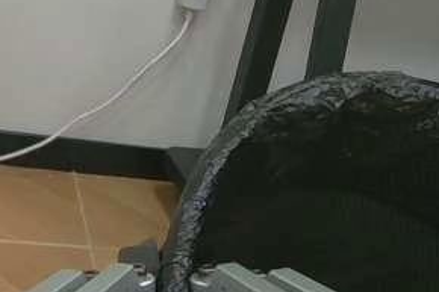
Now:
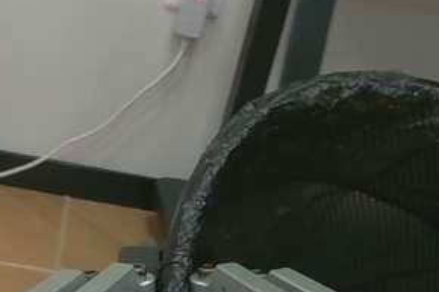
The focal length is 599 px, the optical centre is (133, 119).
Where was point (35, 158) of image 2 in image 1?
[45, 137]
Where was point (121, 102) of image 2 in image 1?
[126, 76]
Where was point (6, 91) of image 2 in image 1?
[11, 71]
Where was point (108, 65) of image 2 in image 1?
[113, 41]
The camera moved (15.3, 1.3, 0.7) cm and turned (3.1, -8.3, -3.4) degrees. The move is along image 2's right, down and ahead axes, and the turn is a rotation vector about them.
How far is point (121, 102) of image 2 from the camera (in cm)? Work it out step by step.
Same point in image 1: (126, 76)
Lens distortion: small
Corrected for the turn = (126, 76) rotated by (-3.1, 8.3, 3.4) degrees = (215, 111)
Disparity in x = 215 - 121 = 94 px
Pixels from centre = 215 - 133 = 82 px
Depth = (focal length * move right - pixels from centre * move ahead) / disparity = (599 * 15.3 - 82 * 0.7) / 94 = (9164.7 - 57.4) / 94 = 9107.3 / 94 = 96.9 cm
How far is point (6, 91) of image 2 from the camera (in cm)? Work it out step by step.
Same point in image 1: (11, 71)
Lens distortion: small
Corrected for the turn = (11, 71) rotated by (-3.1, 8.3, 3.4) degrees = (102, 100)
Disparity in x = 102 - 6 = 96 px
Pixels from centre = 102 - 133 = -31 px
Depth = (focal length * move right - pixels from centre * move ahead) / disparity = (599 * 15.3 - (-31) * 0.7) / 96 = (9164.7 - (-21.7)) / 96 = 9186.4 / 96 = 95.7 cm
